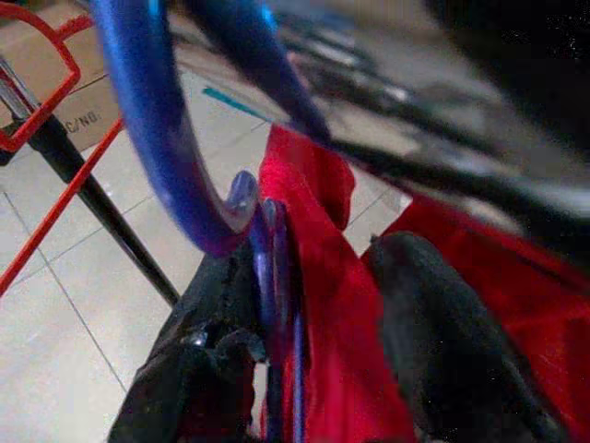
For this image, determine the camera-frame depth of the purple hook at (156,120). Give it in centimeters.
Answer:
5.2
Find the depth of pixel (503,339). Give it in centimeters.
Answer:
6.4
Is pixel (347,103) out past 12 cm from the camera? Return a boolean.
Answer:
false
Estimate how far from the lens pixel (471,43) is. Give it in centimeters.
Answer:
4.2
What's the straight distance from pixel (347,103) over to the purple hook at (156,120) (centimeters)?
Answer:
3.2
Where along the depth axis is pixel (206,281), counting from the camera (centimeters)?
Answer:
7.0
